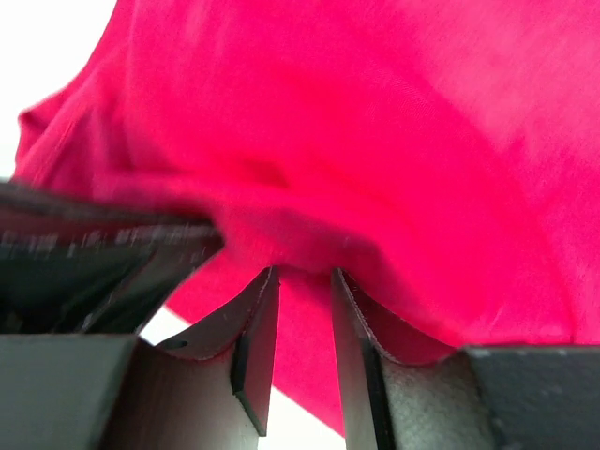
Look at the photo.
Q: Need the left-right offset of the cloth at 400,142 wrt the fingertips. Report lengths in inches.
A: 1.5 inches to the right
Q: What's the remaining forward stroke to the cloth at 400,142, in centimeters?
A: about 4.1 centimeters
